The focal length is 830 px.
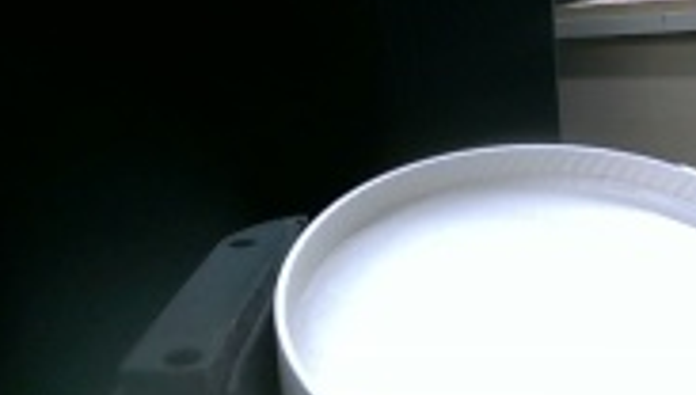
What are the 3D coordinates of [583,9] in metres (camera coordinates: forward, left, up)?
(1.741, -0.509, 0.406)

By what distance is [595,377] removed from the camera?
7.8 cm

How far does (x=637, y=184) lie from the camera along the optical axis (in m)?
0.108

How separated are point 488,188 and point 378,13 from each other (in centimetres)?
152.1

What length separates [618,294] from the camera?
8.8cm

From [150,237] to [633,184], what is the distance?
1.343 meters

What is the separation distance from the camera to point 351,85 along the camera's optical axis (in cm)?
165.5

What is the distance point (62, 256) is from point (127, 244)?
0.104 m

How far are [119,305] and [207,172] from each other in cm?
27.5

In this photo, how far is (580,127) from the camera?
184.3 cm

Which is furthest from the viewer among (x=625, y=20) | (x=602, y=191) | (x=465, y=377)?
(x=625, y=20)

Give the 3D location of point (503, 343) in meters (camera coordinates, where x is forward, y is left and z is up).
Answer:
(0.084, -0.016, -0.015)

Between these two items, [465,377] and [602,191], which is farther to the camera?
[602,191]

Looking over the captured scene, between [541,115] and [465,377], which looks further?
[541,115]

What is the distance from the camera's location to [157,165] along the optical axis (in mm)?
1420

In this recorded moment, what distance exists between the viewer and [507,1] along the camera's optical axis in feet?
4.713

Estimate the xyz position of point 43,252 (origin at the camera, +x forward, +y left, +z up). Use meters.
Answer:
(1.285, 0.441, -0.083)

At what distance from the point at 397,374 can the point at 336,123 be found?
1589 millimetres

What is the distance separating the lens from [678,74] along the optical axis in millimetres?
1614

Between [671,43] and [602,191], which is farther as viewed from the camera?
[671,43]

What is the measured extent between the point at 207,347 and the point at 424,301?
0.081 ft

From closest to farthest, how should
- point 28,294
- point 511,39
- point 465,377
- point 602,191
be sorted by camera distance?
point 465,377, point 602,191, point 28,294, point 511,39

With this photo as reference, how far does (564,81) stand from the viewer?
1.835 m
